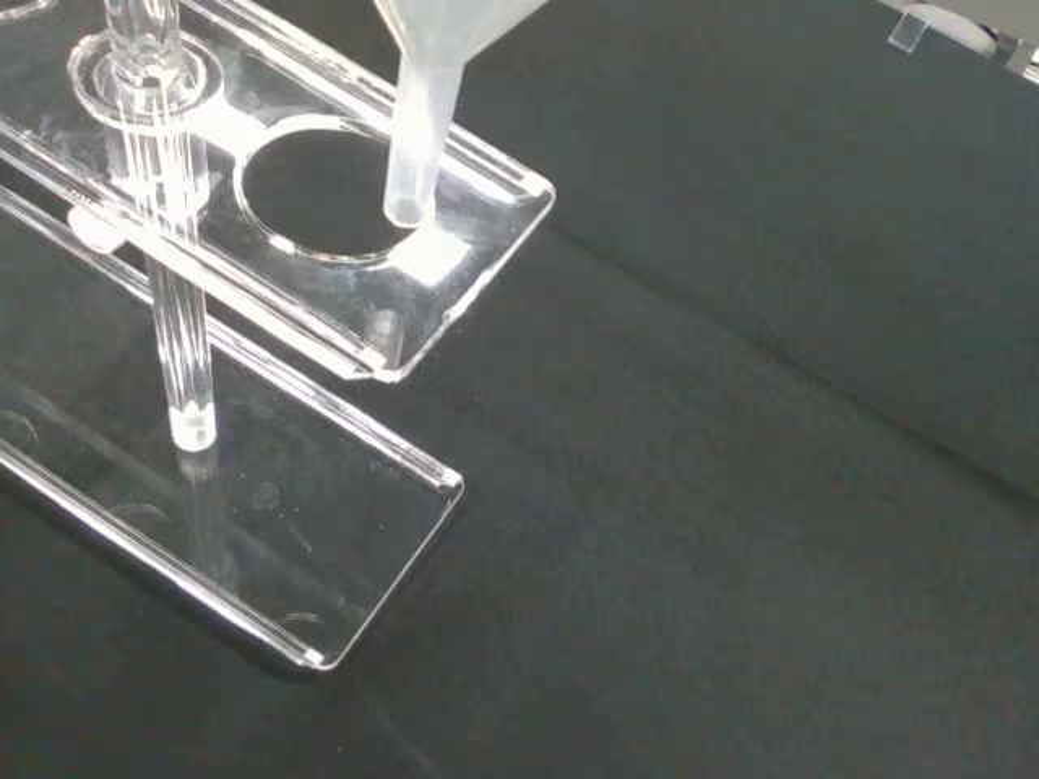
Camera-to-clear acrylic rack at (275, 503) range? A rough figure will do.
Approximately 395 millimeters.
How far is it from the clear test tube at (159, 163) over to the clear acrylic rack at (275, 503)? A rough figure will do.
186 millimeters
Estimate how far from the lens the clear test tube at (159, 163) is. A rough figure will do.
I'd say 237 millimeters.
